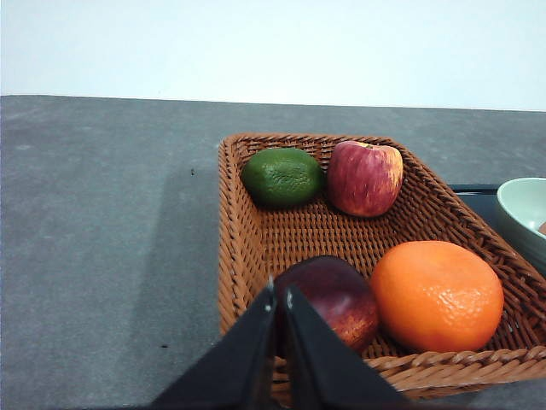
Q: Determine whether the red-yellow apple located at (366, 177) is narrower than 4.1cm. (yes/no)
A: No
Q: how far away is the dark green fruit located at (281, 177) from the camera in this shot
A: 35.5cm
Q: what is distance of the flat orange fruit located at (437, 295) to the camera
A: 21.7cm
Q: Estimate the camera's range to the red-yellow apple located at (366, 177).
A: 34.4cm
